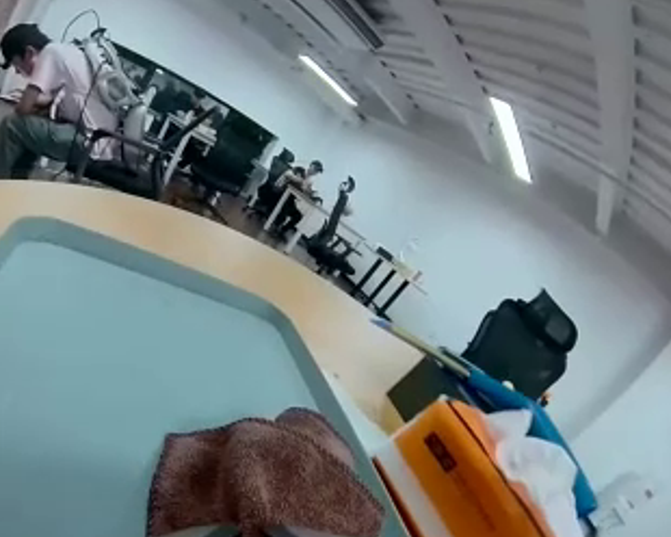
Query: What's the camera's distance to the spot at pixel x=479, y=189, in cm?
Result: 430.2
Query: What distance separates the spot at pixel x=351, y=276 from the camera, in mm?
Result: 4039
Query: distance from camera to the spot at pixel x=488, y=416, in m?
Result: 0.214
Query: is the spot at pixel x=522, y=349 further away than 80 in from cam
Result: No.
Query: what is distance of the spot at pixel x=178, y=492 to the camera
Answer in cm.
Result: 9.4
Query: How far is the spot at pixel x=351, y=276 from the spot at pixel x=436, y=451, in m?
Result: 3.848
